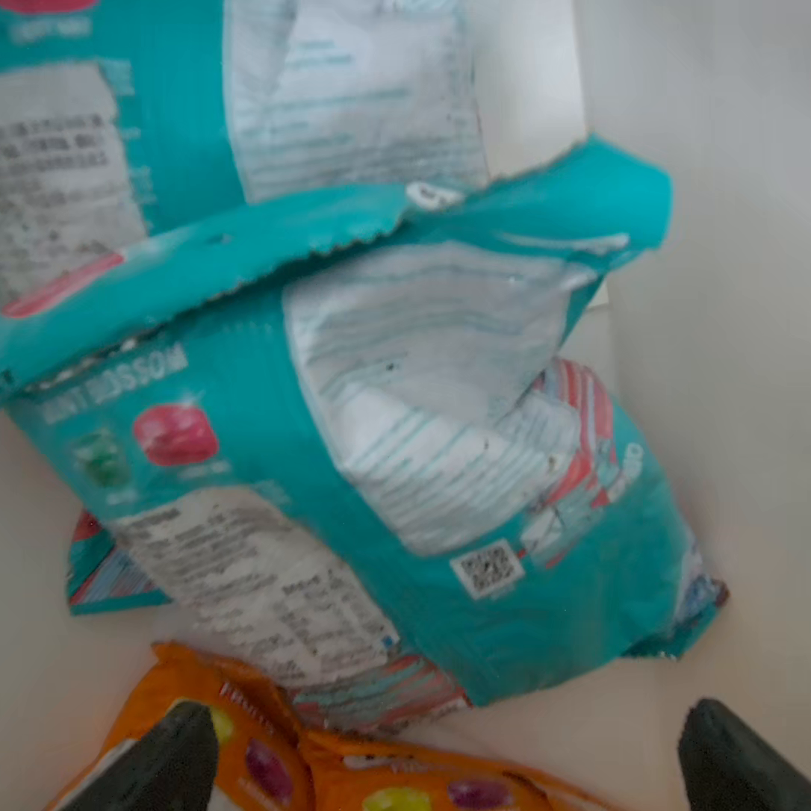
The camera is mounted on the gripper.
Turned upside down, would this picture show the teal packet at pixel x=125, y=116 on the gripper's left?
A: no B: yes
A: no
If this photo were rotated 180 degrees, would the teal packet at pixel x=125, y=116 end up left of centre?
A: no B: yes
A: no
